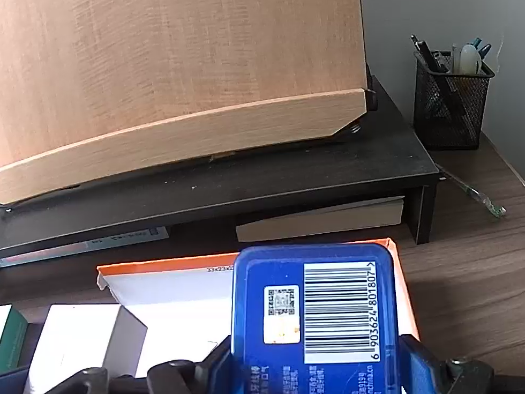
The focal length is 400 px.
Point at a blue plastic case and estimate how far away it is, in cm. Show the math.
Position in the image: (313, 311)
Opposite edges: (232, 354), (396, 351)
Span in the image = √((396 − 232)² + (354 − 351)²) = 164 px
True span ≈ 5.0 cm
Distance = focal length × true span / span in the image = 400 × 5.0 / 164 = 12.2 cm
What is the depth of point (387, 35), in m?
0.42
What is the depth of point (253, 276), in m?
0.13
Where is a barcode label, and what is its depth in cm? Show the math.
Position in the image: (340, 294)
Opposite edges: (338, 263), (342, 362)
Span in the image = √((342 − 338)² + (362 − 263)²) = 99 px
True span ≈ 3.1 cm
Distance = focal length × true span / span in the image = 400 × 3.1 / 99 = 12.5 cm
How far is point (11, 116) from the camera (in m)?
0.28
